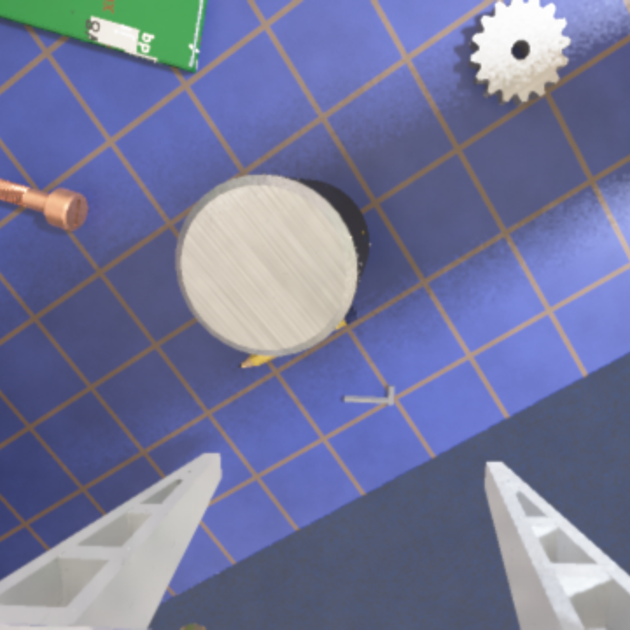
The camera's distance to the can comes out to 19.2 centimeters.
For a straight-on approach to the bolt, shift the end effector 18.1 centimeters to the left and 7.1 centimeters up.
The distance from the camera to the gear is 25.6 centimeters.
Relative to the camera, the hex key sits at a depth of 32.0 centimeters.
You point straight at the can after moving 3.6 centimeters to the left and 5.2 centimeters up.
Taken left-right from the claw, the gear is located 8.5 centimeters to the right.
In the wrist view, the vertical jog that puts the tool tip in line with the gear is 15.4 centimeters up.
